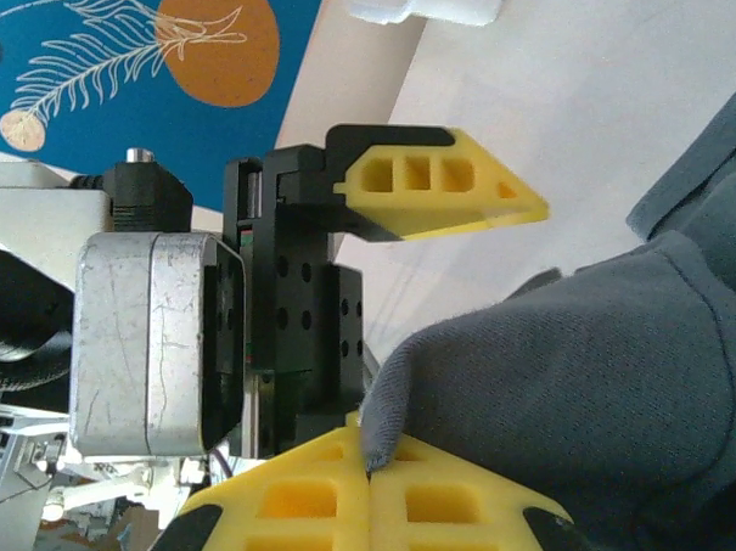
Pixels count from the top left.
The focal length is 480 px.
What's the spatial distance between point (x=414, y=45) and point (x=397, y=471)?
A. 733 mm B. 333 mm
A.
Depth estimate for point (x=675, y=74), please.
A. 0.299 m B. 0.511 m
A.
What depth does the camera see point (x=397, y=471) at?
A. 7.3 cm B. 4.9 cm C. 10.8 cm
A.
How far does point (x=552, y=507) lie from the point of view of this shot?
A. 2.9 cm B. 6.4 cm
B.
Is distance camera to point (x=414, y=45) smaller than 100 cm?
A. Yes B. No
A.
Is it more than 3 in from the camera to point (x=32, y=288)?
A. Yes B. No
A.
